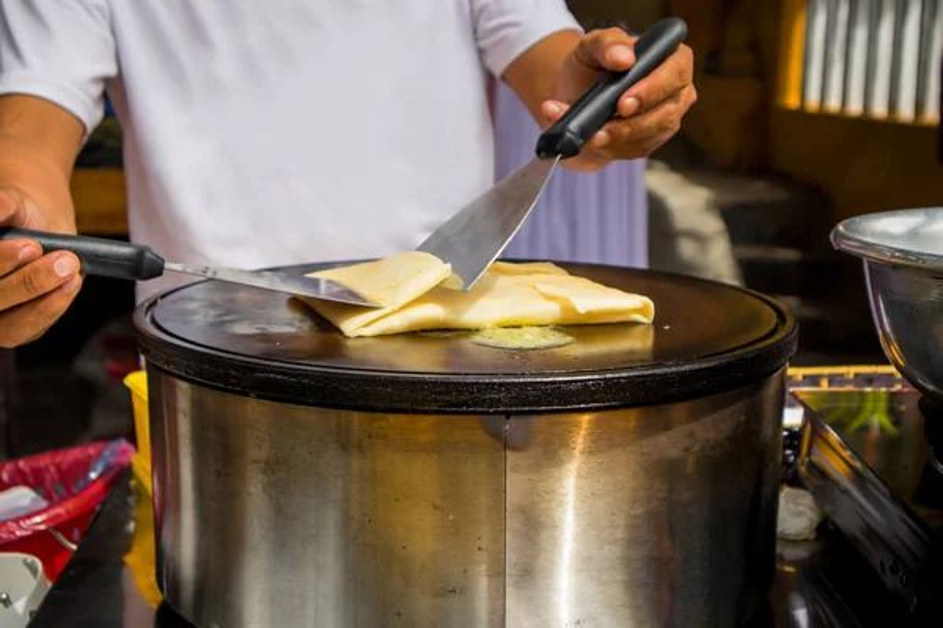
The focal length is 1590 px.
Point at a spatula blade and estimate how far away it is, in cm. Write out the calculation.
Location: (278, 283)
Edges: (165, 264), (381, 306)
Apparent size = sqrt((381 - 165)**2 + (306 - 264)**2) = 220 px
Real size ~ 13.2 cm
Depth = focal length * real size / apparent size = 1590 * 13.2 / 220 = 95.4 cm
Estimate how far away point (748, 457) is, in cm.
87.8
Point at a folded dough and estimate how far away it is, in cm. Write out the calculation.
Location: (475, 305)
Edges: (302, 299), (651, 302)
Apparent size = sqrt((651 - 302)**2 + (302 - 299)**2) = 349 px
Real size ~ 20.9 cm
Depth = focal length * real size / apparent size = 1590 * 20.9 / 349 = 95.2 cm
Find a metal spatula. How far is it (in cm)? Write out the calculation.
Location: (530, 181)
Edges: (448, 262), (681, 21)
Apparent size = sqrt((681 - 448)**2 + (262 - 21)**2) = 335 px
Real size ~ 21.5 cm
Depth = focal length * real size / apparent size = 1590 * 21.5 / 335 = 102.0 cm
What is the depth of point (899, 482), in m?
0.925
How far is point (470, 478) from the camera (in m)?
0.824
